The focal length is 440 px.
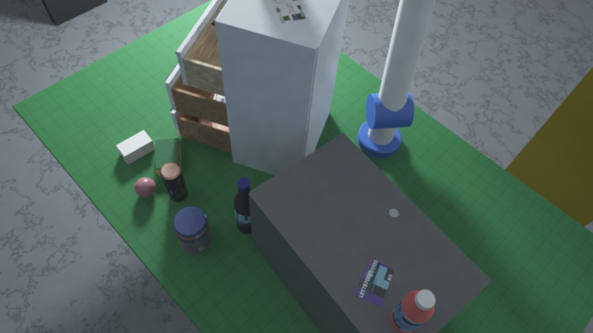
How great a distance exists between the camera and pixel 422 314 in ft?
2.414

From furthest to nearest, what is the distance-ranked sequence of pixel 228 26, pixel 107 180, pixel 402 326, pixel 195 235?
pixel 107 180, pixel 195 235, pixel 228 26, pixel 402 326

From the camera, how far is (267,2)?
93.8cm

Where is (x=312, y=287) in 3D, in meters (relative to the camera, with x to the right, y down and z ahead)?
(0.034, 0.255, 0.934)

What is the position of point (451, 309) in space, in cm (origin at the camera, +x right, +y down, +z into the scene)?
(29.7, 27.6, 85.5)

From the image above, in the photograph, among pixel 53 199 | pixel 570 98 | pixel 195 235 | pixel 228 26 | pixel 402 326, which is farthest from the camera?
pixel 53 199

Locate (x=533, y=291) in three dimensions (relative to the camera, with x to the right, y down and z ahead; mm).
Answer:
(628, 332, 1176)

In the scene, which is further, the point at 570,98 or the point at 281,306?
the point at 570,98

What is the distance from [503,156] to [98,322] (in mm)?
2071

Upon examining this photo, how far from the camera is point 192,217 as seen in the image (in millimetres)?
1104

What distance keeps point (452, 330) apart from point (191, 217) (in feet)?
2.328

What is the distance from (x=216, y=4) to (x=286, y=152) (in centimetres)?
42.8

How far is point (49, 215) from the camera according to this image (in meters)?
2.013

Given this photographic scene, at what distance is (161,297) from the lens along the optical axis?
6.052 feet

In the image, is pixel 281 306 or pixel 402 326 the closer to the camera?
pixel 402 326

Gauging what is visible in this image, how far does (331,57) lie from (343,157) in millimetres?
257

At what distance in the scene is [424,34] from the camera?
3.491 ft

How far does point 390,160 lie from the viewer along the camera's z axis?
4.511ft

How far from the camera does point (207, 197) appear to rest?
4.178 feet

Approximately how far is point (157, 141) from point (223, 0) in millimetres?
449

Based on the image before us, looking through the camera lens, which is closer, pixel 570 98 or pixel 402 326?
pixel 402 326

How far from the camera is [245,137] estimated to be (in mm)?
1212

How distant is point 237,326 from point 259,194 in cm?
36.0
